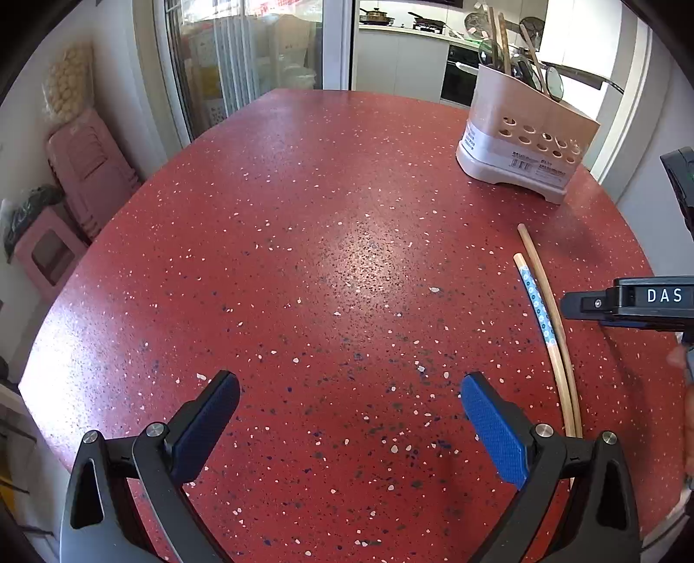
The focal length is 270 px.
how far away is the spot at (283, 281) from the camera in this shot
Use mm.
Approximately 172mm.
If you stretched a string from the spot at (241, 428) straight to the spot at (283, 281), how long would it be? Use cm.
Approximately 9.6cm.
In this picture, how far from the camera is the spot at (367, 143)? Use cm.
Approximately 29.2cm.
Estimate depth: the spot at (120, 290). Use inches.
Approximately 6.5in.
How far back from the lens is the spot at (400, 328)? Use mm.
Approximately 155mm.
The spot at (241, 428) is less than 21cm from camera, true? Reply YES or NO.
YES.
